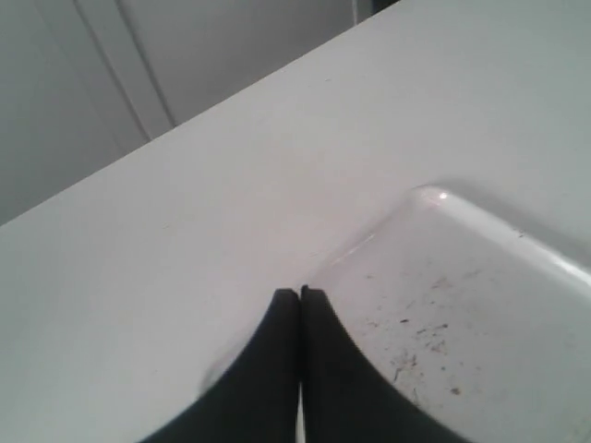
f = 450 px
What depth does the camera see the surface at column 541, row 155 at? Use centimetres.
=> Roughly 40.2 centimetres.
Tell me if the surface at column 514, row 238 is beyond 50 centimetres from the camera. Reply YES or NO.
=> NO.
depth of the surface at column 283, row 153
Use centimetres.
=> Roughly 47.7 centimetres.
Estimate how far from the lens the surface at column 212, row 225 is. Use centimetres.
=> Roughly 42.9 centimetres.
